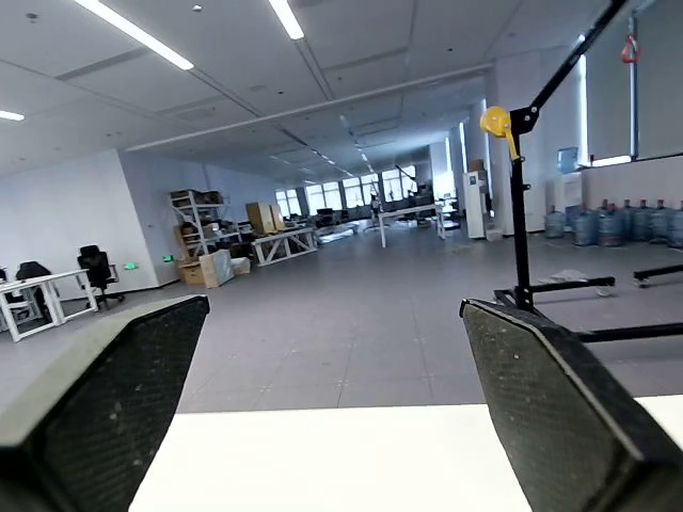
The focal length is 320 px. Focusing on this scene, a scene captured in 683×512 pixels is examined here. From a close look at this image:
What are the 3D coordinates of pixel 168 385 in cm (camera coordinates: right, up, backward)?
(-4.2, -2.6, -8.0)

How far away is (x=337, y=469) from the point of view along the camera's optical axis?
35.0 cm

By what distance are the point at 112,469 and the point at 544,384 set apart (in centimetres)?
8.5

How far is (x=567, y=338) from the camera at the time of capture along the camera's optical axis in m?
0.061

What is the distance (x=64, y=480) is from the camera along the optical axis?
5.3 cm

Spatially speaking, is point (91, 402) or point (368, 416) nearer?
point (91, 402)

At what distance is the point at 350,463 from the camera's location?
35.5 centimetres

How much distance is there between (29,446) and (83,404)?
0.010m

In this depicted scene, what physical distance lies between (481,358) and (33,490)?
97 mm

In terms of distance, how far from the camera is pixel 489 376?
8.7cm

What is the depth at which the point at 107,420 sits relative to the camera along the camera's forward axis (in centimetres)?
6.2

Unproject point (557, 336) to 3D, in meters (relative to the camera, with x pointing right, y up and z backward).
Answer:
(0.041, -0.011, -0.061)

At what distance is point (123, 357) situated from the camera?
0.065 meters

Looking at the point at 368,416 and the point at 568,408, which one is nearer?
the point at 568,408

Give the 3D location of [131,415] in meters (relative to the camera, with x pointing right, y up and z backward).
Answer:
(-0.044, -0.029, -0.068)

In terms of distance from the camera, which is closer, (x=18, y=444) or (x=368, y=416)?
(x=18, y=444)

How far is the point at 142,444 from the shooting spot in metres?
0.072

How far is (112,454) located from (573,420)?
8.5cm

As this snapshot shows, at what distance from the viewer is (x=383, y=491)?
0.313m

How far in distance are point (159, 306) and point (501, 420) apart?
0.091 m
